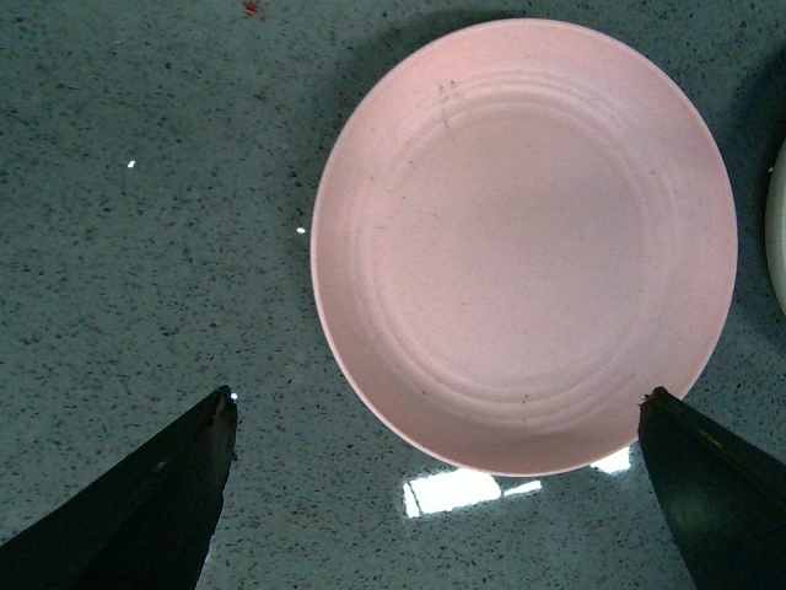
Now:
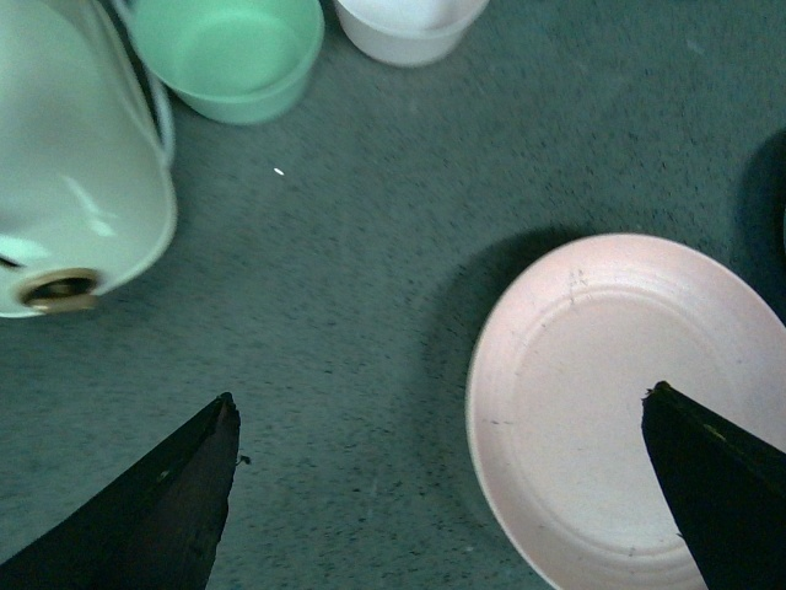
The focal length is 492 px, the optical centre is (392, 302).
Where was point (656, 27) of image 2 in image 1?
out of view
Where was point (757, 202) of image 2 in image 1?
out of view
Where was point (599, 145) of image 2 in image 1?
out of view
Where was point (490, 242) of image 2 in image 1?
out of view
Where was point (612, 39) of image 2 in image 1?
out of view
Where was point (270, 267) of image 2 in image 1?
out of view
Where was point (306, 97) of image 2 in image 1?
out of view
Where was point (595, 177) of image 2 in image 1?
out of view
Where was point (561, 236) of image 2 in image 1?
out of view
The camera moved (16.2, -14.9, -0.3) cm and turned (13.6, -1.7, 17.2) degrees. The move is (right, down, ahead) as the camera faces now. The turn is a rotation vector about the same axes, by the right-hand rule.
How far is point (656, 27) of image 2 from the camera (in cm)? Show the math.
Same point in image 1: out of view, so can't triangulate
Estimated depth ≈ 39.8 cm
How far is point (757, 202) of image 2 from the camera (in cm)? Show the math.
Same point in image 1: out of view, so can't triangulate
Estimated depth ≈ 36.5 cm
